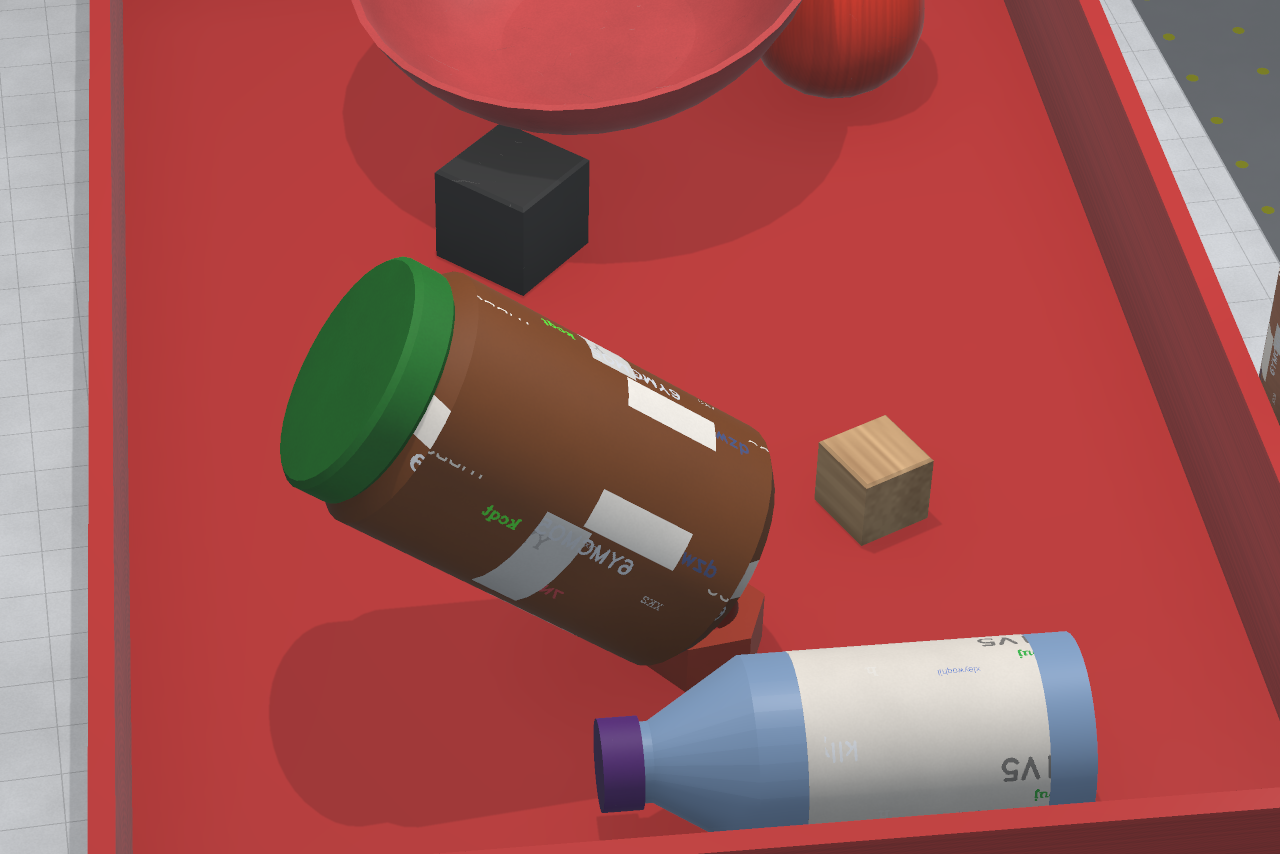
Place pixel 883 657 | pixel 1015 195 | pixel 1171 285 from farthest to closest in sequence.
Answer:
1. pixel 1015 195
2. pixel 1171 285
3. pixel 883 657

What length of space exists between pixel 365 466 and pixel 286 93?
40.5 centimetres

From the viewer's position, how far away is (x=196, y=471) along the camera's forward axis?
3.880 feet

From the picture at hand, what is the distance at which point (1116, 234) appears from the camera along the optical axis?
49.97 inches

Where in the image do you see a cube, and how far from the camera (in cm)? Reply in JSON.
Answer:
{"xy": [512, 208], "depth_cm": 123.9}

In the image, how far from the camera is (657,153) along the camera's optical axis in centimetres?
133.9

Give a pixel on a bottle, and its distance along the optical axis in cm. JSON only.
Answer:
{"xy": [862, 735], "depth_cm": 101.0}

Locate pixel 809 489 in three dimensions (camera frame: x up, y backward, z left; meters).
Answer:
(-0.023, -1.183, -0.062)

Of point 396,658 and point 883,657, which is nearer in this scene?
point 883,657

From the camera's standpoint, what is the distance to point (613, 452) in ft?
3.341

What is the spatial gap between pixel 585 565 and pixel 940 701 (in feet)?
0.390

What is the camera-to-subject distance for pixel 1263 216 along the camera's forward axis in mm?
2334

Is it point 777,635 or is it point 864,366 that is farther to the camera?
point 864,366

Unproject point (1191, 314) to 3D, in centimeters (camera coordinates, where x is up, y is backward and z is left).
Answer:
(4.1, -117.3, -19.9)

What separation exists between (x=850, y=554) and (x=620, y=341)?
144mm

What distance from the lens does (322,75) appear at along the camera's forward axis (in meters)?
1.376

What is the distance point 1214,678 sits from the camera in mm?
1114

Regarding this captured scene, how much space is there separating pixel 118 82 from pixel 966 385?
0.366 m

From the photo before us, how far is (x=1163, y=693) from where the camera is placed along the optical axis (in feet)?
3.635
